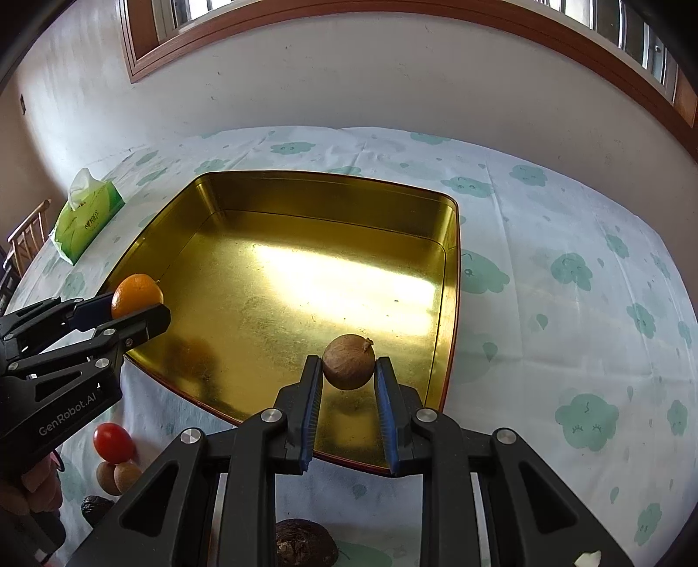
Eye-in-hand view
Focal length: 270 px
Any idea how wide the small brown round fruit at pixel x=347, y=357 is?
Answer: About 2.3 cm
